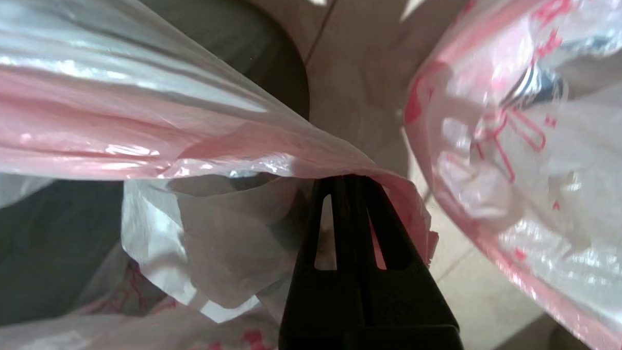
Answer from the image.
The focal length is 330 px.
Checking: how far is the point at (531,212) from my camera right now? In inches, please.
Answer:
approximately 8.5 in
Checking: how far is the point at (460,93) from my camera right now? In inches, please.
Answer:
approximately 8.7 in
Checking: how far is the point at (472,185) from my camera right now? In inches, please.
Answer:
approximately 8.8 in
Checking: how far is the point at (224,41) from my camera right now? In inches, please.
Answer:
approximately 10.9 in
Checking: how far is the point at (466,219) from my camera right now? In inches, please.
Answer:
approximately 9.0 in
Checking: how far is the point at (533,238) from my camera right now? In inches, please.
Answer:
approximately 8.3 in
